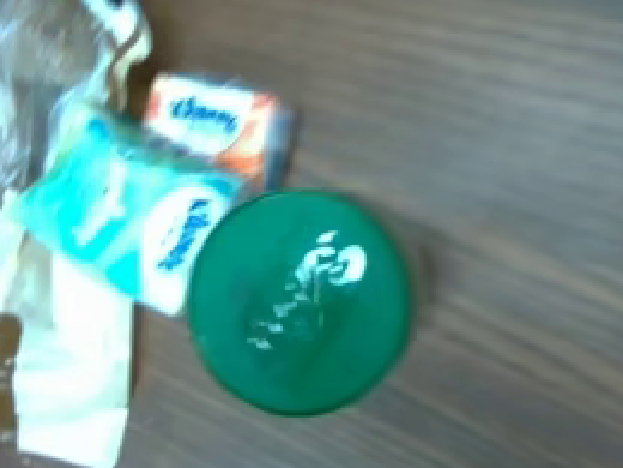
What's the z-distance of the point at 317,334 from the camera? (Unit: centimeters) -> Roughly 22.4 cm.
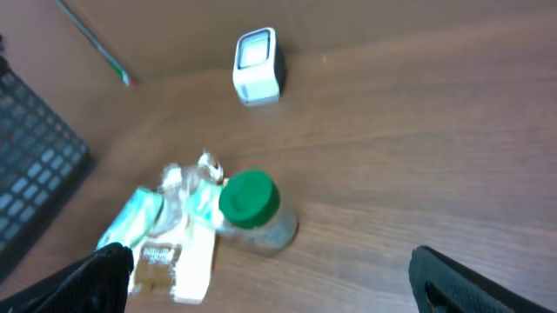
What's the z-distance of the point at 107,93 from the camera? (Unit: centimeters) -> Roughly 101.7 cm.
